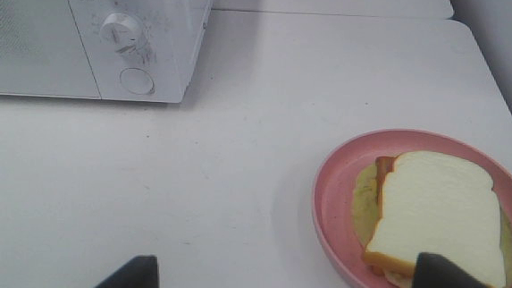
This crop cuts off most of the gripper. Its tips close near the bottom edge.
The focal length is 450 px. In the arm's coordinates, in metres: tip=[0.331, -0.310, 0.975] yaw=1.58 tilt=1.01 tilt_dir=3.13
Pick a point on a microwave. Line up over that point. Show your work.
Microwave: pixel (100, 36)
Spot straight below the gripper: below the image
Error right in the image: about -0.174 m
Error up in the image: about 0.340 m
Image right, in the arm's axes = (cos(yaw), sin(yaw)) = (cos(1.58), sin(1.58)) = (-0.009, 1.000)
Image up, in the arm's axes = (-sin(yaw), cos(yaw)) = (-1.000, -0.009)
Move = error right * image right + error up * image up = -0.174 * (-0.009, 1.000) + 0.340 * (-1.000, -0.009) = (-0.338, -0.177) m
Goal = tip + move = (0.331, -0.310) + (-0.338, -0.177) = (-0.007, -0.487) m
Distance to move = sqrt((-0.338)^2 + (-0.177)^2) = 0.382 m
Lined up before moving (within 0.02 m)? 0.382 >= 0.02, so no
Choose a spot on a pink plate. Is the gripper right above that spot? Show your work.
Pink plate: pixel (338, 172)
Spot straight below the gripper: below the image
Error right in the image: about 0.071 m
Error up in the image: about 0.225 m
Image right, in the arm's axes = (cos(yaw), sin(yaw)) = (cos(1.58), sin(1.58)) = (-0.009, 1.000)
Image up, in the arm's axes = (-sin(yaw), cos(yaw)) = (-1.000, -0.009)
Move = error right * image right + error up * image up = 0.071 * (-0.009, 1.000) + 0.225 * (-1.000, -0.009) = (-0.226, 0.069) m
Goal = tip + move = (0.331, -0.310) + (-0.226, 0.069) = (0.105, -0.241) m
Distance to move = sqrt((-0.226)^2 + 0.069^2) = 0.236 m
Lined up (within 0.02 m)? 0.236 >= 0.02, so no
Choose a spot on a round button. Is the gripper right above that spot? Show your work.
Round button: pixel (136, 80)
Spot straight below the gripper: below the image
Error right in the image: about -0.148 m
Error up in the image: about 0.333 m
Image right, in the arm's axes = (cos(yaw), sin(yaw)) = (cos(1.58), sin(1.58)) = (-0.009, 1.000)
Image up, in the arm's axes = (-sin(yaw), cos(yaw)) = (-1.000, -0.009)
Move = error right * image right + error up * image up = -0.148 * (-0.009, 1.000) + 0.333 * (-1.000, -0.009) = (-0.332, -0.151) m
Goal = tip + move = (0.331, -0.310) + (-0.332, -0.151) = (-0.001, -0.461) m
Distance to move = sqrt((-0.332)^2 + (-0.151)^2) = 0.365 m
Lined up (within 0.02 m)? 0.365 >= 0.02, so no
